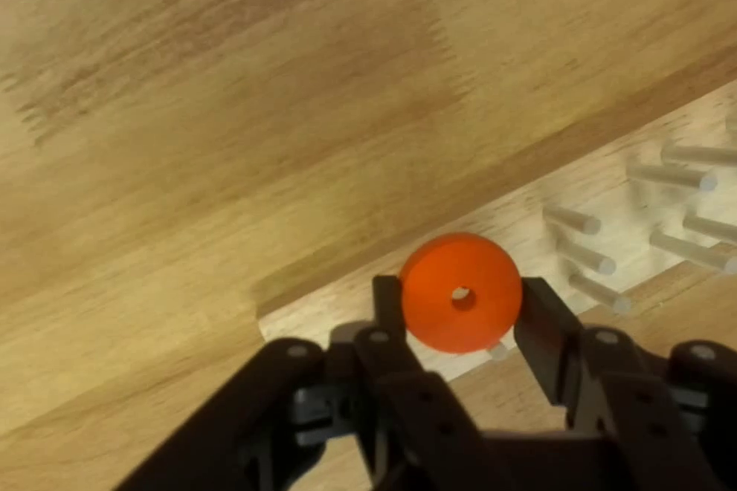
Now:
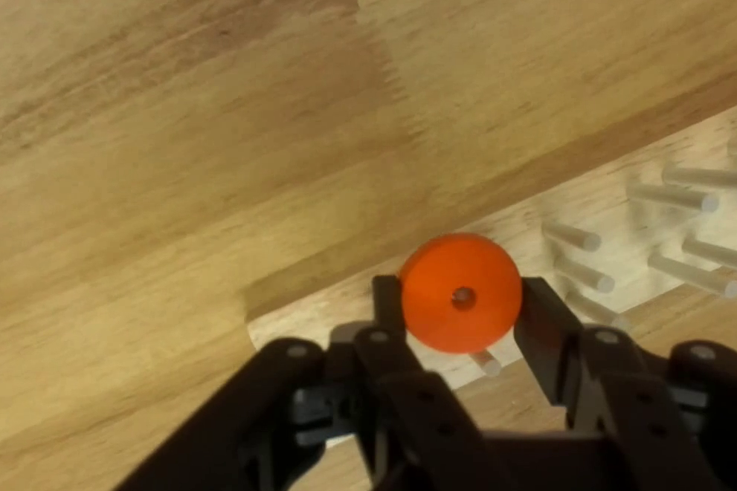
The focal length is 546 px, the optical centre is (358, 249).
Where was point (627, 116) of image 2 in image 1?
[671, 73]
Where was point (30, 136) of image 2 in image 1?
[87, 102]
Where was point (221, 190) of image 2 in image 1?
[273, 153]
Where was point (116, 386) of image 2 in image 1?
[173, 348]
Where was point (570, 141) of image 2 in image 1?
[614, 99]
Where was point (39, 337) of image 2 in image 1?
[99, 301]
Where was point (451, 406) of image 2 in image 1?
on the gripper
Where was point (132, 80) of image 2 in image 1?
[186, 44]
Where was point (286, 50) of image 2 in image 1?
[336, 11]
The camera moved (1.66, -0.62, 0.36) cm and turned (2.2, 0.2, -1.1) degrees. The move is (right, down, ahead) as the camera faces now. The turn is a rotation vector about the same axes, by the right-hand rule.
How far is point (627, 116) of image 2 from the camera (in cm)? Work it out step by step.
In image 1: (671, 73)
Lens distortion: small
Corrected for the turn = (671, 73) rotated by (-2.2, -0.2, 1.1) degrees = (668, 102)
Disparity in x = 668 - 627 = 41 px
Pixels from centre = 668 - 358 = 310 px
Depth = (focal length · move right - pixels from centre · move ahead) / disparity = (546 · 1.66 - 310 · 0.36) / 41 = (906.36 - 111.6) / 41 = 794.76 / 41 = 19.4 cm
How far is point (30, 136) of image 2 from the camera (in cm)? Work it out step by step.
In image 1: (87, 102)
Lens distortion: small
Corrected for the turn = (87, 102) rotated by (-2.2, -0.2, 1.1) degrees = (90, 119)
Disparity in x = 90 - 30 = 60 px
Pixels from centre = 90 - 358 = -268 px
Depth = (focal length · move right - pixels from centre · move ahead) / disparity = (546 · 1.66 - (-268) · 0.36) / 60 = (906.36 - (-96.48)) / 60 = 1002.84 / 60 = 16.7 cm
